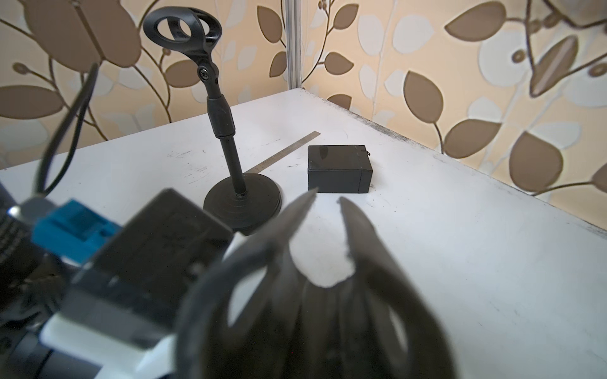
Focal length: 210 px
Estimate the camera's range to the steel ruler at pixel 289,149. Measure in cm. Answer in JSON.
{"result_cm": 44.8}

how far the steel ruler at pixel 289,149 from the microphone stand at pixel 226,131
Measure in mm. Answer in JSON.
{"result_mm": 206}

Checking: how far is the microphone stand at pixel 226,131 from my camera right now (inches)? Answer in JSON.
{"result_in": 9.8}

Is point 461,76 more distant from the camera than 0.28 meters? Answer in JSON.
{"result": true}

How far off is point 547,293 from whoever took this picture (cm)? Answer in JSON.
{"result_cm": 24.2}

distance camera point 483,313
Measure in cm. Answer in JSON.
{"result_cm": 22.6}

